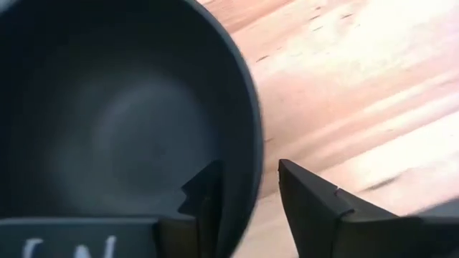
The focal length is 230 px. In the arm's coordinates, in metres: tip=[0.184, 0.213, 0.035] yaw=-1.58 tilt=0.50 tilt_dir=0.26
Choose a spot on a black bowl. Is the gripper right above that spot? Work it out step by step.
Black bowl: pixel (130, 103)
Spot straight below the gripper: (252, 172)
Gap right in the picture ≈ -0.076 m
Gap up in the picture ≈ 0.041 m
Picture right, in the arm's axes = (cos(yaw), sin(yaw)) = (cos(-1.58), sin(-1.58)) = (-0.009, -1.000)
Picture up, in the arm's axes = (-sin(yaw), cos(yaw)) = (1.000, -0.009)
Move = gap right × picture right + gap up × picture up = -0.076 × (-0.009, -1.000) + 0.041 × (1.000, -0.009) = (0.042, 0.076) m
Target = tip + move = (0.184, 0.213) + (0.042, 0.076) = (0.226, 0.289) m
Length of the move = √(0.042² + 0.076²) = 0.087 m
Lined up (within 0.02 m)? 0.087 ≥ 0.02, so no
